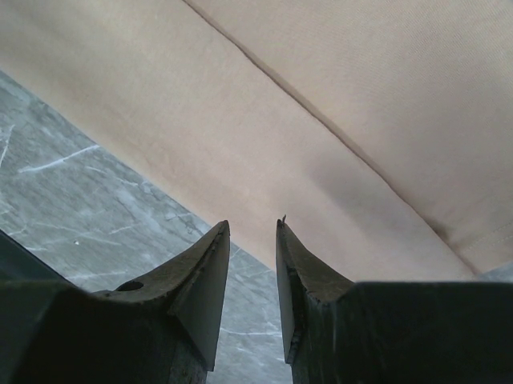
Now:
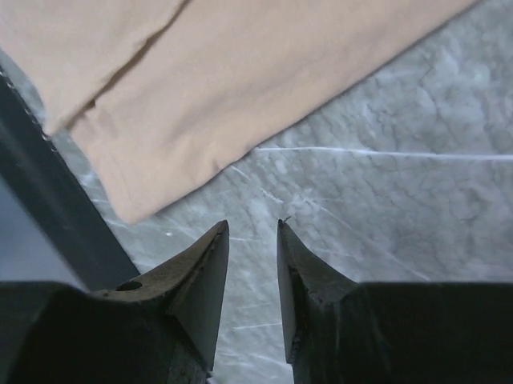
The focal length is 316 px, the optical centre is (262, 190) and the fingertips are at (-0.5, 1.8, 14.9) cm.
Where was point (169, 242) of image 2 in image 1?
[81, 250]
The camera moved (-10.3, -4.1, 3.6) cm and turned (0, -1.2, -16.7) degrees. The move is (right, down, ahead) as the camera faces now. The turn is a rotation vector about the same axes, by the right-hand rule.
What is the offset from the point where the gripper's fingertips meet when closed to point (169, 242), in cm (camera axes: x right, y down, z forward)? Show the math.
In image 1: (81, 250)
Lens distortion: small
With the camera's turn undone = (81, 250) rotated by (0, 1.2, 16.7) degrees = (80, 196)
Disparity in x = 80 - 169 = -89 px
Pixels from centre = 80 - 262 = -182 px
Depth = (focal length * move right - pixels from centre * move ahead) / disparity = (316 * (-10.3) - (-182) * 3.6) / (-89) = (-3254.8 - (-655.2)) / (-89) = -2599.6 / (-89) = 29.2 cm
Right of the camera = (x - centre x) * depth / focal length = (169 - 262) * 29.2 / 316 = -8.6 cm
Down from the camera = (y - centre y) * depth / focal length = (242 - 190) * 29.2 / 316 = 4.8 cm
Offset = (right, down, depth) - fingertips = (-8.6, 4.8, 29.2) - (-0.5, 1.8, 14.9) = (-8.1, 3.0, 14.3) cm
Is that point where the fingertips would close? no
